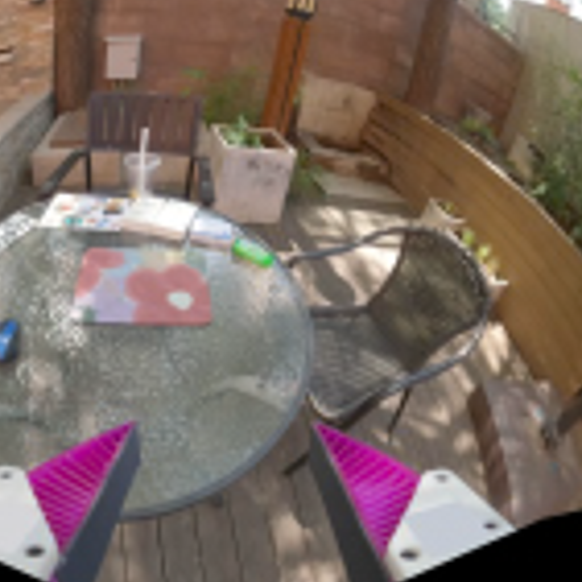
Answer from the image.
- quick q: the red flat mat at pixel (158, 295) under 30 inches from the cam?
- yes
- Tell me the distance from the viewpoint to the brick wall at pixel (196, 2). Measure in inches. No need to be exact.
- 96 inches
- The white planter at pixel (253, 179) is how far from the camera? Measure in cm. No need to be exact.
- 203 centimetres
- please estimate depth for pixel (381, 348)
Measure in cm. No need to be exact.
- 121 centimetres
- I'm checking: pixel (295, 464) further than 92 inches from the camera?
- no
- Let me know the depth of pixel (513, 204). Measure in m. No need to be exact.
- 2.11 metres
